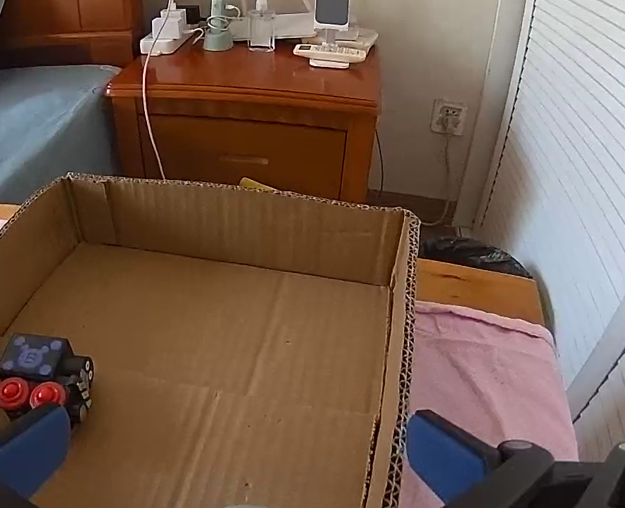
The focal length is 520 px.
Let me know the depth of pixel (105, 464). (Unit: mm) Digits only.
237

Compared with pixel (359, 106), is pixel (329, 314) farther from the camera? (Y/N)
N

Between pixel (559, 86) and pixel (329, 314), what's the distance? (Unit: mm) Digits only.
777

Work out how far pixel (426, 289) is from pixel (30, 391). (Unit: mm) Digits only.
277

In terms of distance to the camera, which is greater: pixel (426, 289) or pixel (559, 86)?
pixel (559, 86)

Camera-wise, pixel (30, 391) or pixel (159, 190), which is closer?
pixel (30, 391)

